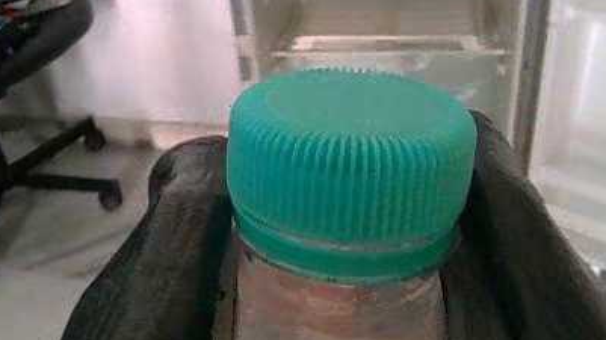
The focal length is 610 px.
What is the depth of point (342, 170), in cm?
6.2
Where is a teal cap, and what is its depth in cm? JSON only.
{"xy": [349, 166], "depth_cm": 6.2}
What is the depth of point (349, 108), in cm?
7.3
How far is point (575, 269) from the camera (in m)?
0.061
